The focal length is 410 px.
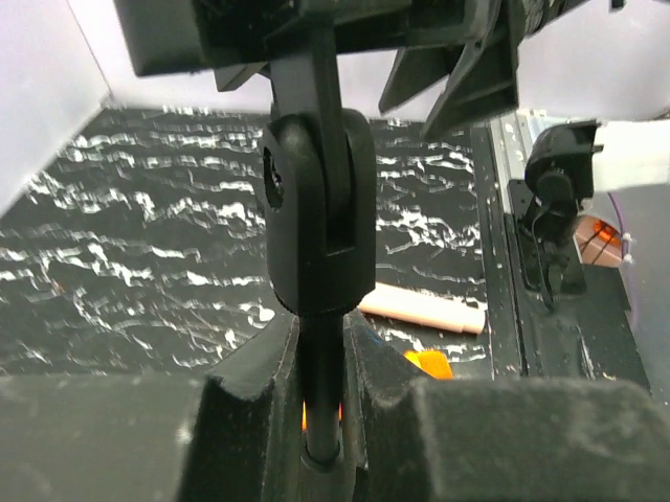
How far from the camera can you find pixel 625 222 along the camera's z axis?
1.814ft

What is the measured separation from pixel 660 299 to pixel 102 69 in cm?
98.0

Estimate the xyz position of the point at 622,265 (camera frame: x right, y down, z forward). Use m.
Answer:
(0.370, 0.013, 0.508)

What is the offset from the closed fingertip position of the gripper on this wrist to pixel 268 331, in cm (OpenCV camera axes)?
(-1.3, 0.1, -4.5)

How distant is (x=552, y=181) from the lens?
1.467 ft

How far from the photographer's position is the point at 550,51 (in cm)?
64.3

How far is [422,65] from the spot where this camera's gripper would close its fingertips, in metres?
0.328

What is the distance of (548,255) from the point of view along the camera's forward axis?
1.682 feet

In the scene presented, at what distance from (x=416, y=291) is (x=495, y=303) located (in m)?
0.094

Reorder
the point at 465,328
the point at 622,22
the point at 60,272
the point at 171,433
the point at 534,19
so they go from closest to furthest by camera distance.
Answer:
the point at 171,433
the point at 534,19
the point at 465,328
the point at 60,272
the point at 622,22

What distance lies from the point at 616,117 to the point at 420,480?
873 mm

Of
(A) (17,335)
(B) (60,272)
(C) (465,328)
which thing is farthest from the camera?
(B) (60,272)

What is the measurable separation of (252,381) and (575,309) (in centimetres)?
50.1

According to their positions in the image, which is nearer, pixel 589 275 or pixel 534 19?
pixel 534 19

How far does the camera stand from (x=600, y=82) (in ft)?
2.183

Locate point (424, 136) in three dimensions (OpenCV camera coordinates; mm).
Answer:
(81, -98, 341)

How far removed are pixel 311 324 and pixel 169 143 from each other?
27.75 inches

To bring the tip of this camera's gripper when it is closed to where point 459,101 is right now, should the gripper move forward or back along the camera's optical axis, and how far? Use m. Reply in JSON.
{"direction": "forward", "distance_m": 0.176}

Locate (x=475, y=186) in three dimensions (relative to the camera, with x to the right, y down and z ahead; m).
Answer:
(0.222, -0.101, 0.612)

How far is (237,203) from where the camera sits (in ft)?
1.998

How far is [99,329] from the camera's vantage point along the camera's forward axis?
48.0 cm

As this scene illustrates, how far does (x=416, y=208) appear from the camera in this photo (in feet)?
1.920

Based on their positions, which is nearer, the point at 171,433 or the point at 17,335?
the point at 171,433

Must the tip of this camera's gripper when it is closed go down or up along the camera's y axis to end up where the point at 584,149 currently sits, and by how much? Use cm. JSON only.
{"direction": "up", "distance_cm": 12.8}

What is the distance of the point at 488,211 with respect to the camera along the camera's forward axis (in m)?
0.579

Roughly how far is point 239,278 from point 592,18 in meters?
0.636

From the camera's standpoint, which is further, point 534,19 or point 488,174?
point 488,174
